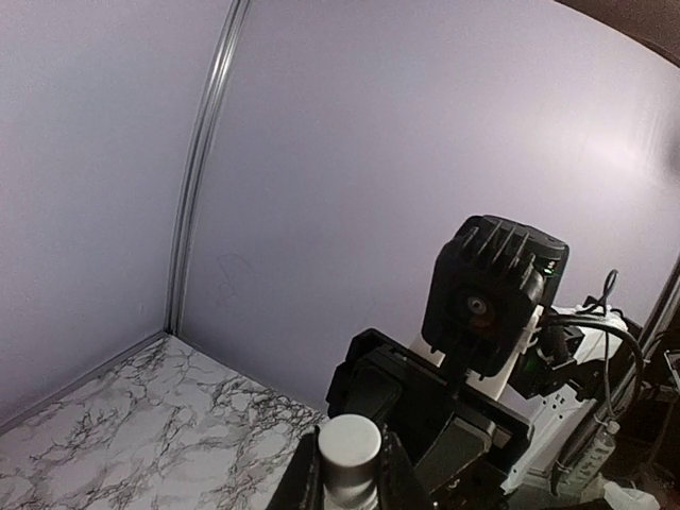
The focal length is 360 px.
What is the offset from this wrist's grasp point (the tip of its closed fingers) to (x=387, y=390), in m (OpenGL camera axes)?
(0.016, -0.002, -0.054)

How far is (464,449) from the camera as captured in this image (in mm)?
124

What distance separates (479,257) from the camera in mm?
104

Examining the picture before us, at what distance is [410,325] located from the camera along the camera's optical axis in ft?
2.231

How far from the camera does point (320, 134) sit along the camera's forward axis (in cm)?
64.5

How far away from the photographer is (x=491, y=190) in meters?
0.583

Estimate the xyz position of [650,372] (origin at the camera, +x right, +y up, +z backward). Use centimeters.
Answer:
(62.8, -22.8, -53.3)

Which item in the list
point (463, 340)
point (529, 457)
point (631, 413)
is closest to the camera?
point (463, 340)

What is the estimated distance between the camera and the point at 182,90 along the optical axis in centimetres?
60.3

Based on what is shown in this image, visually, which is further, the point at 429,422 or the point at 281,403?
the point at 281,403

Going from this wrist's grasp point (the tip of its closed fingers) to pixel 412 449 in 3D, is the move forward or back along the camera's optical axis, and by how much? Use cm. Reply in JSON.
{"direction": "forward", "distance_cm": 4.1}

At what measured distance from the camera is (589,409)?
2.032 feet

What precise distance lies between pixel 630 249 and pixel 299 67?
2.366 feet

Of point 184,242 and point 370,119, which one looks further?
point 184,242

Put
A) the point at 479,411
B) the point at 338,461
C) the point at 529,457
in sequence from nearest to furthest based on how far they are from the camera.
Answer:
the point at 338,461 → the point at 479,411 → the point at 529,457

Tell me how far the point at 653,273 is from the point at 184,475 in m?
0.913

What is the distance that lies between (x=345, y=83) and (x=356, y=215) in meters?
0.249

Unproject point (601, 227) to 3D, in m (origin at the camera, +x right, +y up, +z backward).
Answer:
(0.461, 0.061, -0.535)

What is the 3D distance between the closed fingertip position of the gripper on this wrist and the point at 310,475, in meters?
0.025

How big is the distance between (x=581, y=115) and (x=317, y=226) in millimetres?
540

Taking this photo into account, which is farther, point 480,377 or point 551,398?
point 551,398

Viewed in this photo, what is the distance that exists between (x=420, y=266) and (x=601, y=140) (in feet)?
1.360

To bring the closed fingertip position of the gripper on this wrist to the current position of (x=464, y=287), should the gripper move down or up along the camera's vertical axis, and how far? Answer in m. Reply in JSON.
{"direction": "up", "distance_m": 0.045}

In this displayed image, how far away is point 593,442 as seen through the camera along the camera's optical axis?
61.1cm

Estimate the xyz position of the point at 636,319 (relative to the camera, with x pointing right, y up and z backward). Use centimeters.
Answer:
(57.5, -11.4, -54.5)

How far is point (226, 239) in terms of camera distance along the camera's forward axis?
0.752 m

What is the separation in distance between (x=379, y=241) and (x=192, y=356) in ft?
1.627
